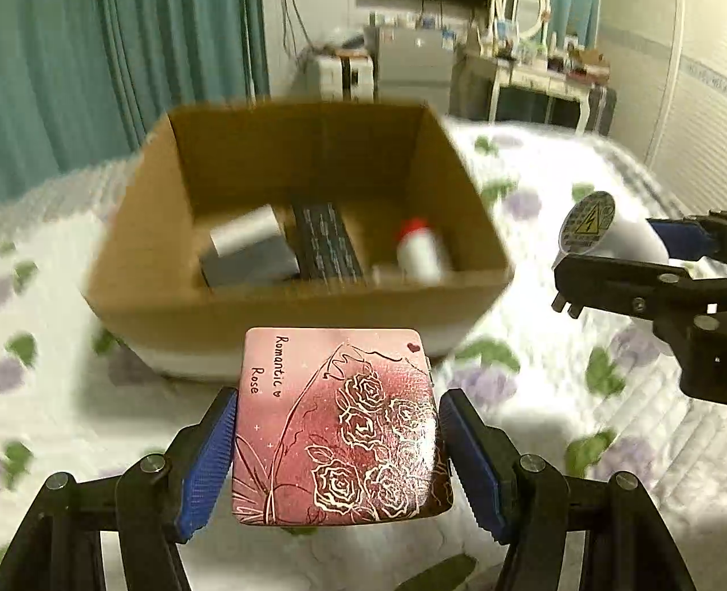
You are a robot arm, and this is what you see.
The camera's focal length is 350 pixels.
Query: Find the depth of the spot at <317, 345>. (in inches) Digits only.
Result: 4.8
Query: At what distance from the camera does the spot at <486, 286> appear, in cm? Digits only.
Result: 17.3
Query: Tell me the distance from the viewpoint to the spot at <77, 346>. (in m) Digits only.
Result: 0.212
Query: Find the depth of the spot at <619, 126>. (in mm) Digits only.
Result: 1628
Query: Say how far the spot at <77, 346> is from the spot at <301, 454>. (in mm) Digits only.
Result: 240
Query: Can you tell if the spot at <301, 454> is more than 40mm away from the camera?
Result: Yes.
